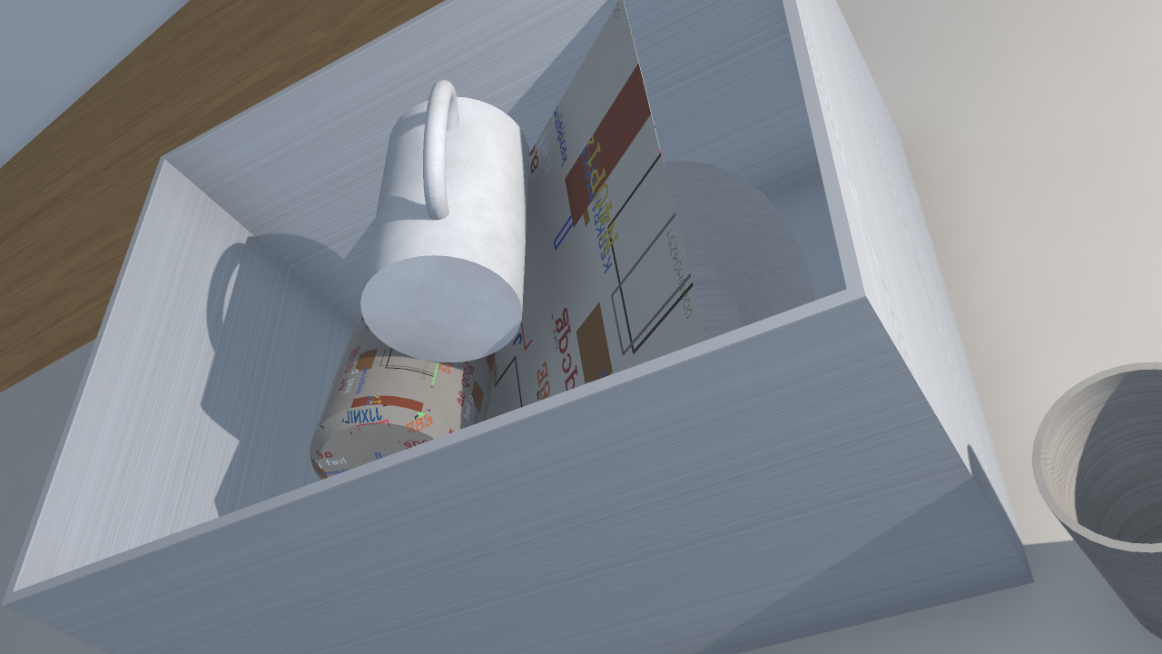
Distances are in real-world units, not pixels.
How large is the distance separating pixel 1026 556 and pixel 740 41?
1.018 feet

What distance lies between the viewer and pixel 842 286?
627 mm

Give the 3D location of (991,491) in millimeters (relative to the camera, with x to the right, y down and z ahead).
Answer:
(170, 68, 455)

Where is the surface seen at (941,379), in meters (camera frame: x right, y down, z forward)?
(0.143, 0.021, 0.435)

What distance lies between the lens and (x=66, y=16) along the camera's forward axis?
3.596 metres

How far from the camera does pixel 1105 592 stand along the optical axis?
46.4 cm

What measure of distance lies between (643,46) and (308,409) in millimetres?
315

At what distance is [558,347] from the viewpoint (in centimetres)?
54.4

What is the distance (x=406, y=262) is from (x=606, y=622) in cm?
18.9

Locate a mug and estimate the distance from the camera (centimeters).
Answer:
(450, 233), 50.1 centimeters

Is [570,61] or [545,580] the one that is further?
[570,61]

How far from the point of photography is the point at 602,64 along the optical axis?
536 millimetres

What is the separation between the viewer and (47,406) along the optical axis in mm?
1055

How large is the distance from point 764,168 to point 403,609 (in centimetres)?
35.5

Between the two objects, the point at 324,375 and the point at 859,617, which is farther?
the point at 324,375

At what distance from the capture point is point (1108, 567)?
384 mm

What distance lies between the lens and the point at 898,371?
36.5 centimetres

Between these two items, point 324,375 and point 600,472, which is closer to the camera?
point 600,472
